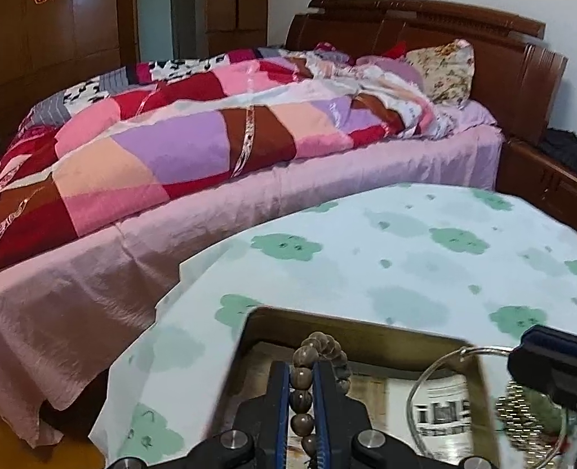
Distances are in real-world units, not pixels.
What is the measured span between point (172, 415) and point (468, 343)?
189 millimetres

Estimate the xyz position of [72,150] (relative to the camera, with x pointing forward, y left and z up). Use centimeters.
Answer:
(68.5, 50.1, 21.2)

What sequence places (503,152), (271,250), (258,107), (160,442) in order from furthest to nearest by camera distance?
(503,152) → (258,107) → (271,250) → (160,442)

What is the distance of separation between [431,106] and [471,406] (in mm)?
1166

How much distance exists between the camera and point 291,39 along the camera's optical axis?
8.057 ft

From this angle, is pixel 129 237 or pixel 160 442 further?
pixel 129 237

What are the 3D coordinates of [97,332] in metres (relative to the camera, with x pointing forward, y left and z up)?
(0.627, 0.404, -0.193)

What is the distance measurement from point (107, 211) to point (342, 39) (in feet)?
6.667

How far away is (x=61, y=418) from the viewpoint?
27.82 inches

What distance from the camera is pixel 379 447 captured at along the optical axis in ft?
0.221

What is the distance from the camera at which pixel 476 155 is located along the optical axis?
3.886 ft

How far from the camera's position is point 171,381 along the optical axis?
20.1 cm

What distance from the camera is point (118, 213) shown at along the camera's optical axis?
2.078ft

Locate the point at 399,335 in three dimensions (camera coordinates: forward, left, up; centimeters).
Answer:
(19.7, -6.8, -6.0)

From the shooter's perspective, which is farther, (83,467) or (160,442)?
(83,467)

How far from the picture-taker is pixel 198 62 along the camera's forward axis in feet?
6.055

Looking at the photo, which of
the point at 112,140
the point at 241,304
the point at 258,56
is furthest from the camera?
the point at 258,56

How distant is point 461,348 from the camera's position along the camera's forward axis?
190 mm

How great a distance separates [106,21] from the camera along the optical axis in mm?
2193

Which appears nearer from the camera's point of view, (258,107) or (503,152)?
(258,107)

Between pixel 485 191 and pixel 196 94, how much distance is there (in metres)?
0.830

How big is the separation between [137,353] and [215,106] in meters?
0.771

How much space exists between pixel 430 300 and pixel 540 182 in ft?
4.284
